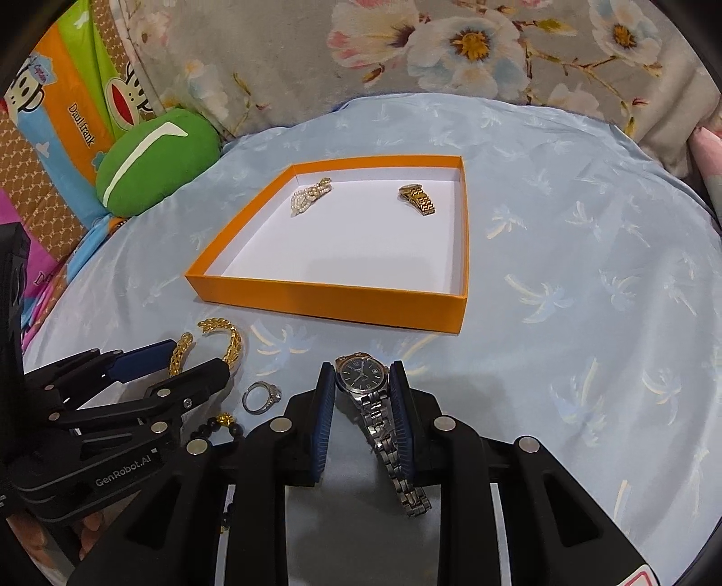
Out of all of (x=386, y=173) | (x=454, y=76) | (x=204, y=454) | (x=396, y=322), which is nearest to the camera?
(x=204, y=454)

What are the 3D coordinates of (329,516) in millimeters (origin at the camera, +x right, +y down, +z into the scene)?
(-15, 98, 101)

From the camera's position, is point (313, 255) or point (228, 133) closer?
point (313, 255)

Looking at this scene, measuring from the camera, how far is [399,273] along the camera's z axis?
197mm

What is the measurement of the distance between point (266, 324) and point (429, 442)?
0.472ft

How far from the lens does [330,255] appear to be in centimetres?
22.3

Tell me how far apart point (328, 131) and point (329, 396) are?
1.605 feet

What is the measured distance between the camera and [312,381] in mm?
152

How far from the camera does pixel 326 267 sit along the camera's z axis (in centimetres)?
21.5

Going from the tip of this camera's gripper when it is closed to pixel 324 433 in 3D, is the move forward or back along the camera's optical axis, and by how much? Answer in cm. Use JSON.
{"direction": "back", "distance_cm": 4.4}

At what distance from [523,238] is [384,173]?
171mm

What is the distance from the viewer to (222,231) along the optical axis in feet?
0.746

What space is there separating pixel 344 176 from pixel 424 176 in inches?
3.71

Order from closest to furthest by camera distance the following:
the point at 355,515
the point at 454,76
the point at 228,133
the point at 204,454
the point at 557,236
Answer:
the point at 204,454 → the point at 355,515 → the point at 557,236 → the point at 454,76 → the point at 228,133

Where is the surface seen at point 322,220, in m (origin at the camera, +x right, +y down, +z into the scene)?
(-0.039, -0.081, 0.264)

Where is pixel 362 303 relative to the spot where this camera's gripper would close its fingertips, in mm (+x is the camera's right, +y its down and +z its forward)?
(-1, -36, 28)

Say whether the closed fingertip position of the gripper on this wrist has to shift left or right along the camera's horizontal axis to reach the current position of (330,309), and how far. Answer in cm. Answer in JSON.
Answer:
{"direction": "left", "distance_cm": 2.1}

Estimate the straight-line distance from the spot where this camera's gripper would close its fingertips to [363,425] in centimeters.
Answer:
2.5

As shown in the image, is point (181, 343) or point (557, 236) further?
point (557, 236)

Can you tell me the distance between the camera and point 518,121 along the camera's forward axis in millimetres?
323

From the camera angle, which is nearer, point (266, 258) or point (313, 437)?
point (313, 437)

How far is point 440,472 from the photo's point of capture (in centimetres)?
6.5

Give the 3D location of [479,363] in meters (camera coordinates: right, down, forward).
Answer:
(0.064, 0.033, 0.140)

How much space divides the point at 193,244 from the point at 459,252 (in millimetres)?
300

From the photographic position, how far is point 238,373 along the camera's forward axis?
6.36 inches

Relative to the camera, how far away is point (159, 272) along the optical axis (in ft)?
0.887

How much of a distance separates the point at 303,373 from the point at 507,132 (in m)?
0.420
